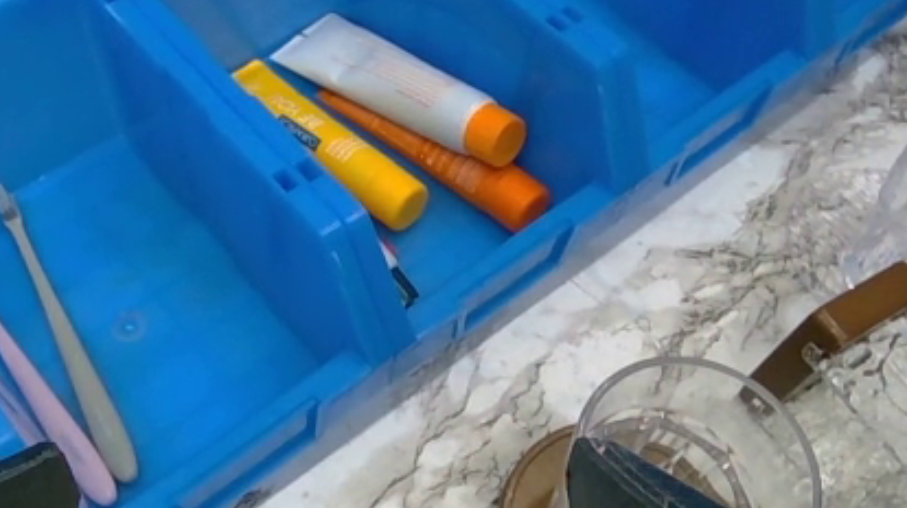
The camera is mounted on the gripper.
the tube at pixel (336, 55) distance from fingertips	0.39 metres.
